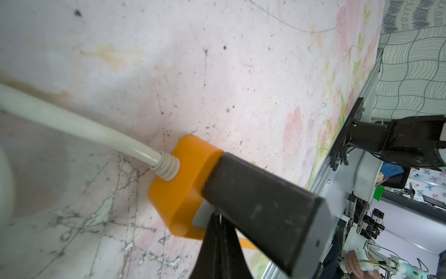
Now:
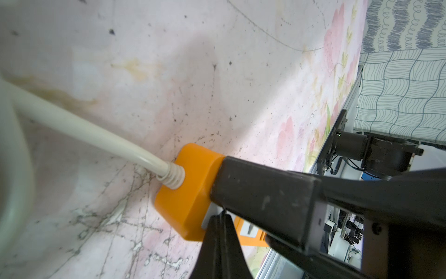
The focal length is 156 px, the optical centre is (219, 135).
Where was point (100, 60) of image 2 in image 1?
[66, 46]
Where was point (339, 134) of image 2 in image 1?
[354, 124]
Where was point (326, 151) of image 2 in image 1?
[340, 143]
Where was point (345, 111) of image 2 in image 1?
[362, 99]
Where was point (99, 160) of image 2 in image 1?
[77, 158]
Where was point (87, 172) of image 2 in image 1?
[63, 171]
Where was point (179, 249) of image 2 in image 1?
[176, 248]
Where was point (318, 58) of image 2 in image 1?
[330, 41]
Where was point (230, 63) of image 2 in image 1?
[224, 47]
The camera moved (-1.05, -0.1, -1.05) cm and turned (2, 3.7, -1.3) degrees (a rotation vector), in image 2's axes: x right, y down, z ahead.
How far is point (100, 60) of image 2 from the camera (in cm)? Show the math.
Match in image 1: (66, 46)
Lens distortion: small, but non-square pixels can throw off triangulation
Depth by eye ≈ 6.8 cm
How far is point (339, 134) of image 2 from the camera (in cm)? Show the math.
Match in image 1: (354, 124)
Lens distortion: small
With the camera's turn undone = (354, 124) rotated by (-2, -3.7, 1.3) degrees = (337, 133)
Shift in x = 337 - 339 = -2 px, too small to triangulate
Depth by eye ≈ 41.3 cm
